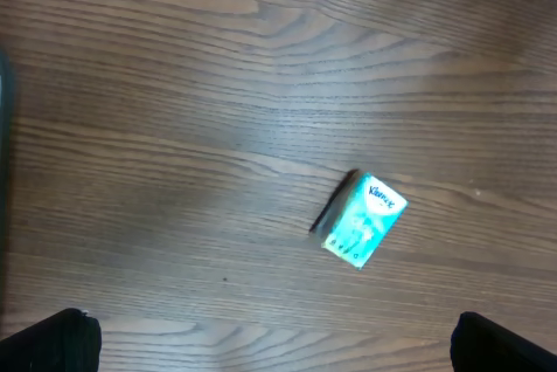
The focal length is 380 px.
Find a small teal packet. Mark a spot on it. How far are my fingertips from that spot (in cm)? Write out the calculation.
Where the fingertips would meet: at (268, 327), depth ≈ 9.5 cm
Small teal packet: at (360, 215), depth ≈ 32.4 cm
Forward = object depth − fingertip depth = 32.4 − 9.5 = 22.9 cm
Right of the fingertips ≈ 7.6 cm
Down from the fingertips ≈ -1.4 cm
Straight-line distance = √(forward² + right² + down²) = √(22.9² + 7.6² + (-1.4)²) = 24.2 cm
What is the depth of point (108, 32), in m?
0.29
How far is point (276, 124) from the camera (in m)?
0.33
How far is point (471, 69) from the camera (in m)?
0.35
